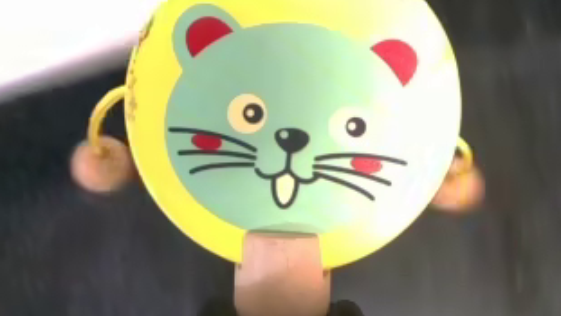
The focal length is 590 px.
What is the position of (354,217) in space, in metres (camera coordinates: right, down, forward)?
(0.011, 0.009, 0.088)

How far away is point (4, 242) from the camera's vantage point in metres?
0.23

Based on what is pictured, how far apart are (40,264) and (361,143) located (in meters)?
0.19

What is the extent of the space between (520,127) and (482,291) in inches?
2.68

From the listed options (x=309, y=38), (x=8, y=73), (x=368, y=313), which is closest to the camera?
(x=309, y=38)

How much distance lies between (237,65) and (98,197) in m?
0.17

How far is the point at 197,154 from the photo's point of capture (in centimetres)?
8.7

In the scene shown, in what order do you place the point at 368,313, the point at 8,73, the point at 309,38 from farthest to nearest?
the point at 368,313 → the point at 8,73 → the point at 309,38

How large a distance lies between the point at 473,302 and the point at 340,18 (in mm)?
178

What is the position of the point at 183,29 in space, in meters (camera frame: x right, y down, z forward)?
(-0.014, -0.019, 0.087)

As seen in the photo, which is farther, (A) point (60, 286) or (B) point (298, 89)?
(A) point (60, 286)

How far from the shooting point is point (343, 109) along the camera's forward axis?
8.6 centimetres

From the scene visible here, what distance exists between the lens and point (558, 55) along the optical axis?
246mm

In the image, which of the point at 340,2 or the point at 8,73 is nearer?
the point at 340,2

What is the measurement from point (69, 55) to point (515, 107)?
177 mm

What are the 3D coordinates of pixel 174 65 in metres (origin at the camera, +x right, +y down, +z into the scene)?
(-0.016, -0.014, 0.087)

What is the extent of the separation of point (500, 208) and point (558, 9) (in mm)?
89

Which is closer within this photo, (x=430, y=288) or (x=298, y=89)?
(x=298, y=89)

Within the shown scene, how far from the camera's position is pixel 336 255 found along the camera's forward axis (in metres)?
0.09

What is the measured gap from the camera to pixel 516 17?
24.8cm

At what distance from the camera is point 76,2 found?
15.5cm

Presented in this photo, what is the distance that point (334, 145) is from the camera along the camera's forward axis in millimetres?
87

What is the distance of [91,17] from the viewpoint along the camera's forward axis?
155mm
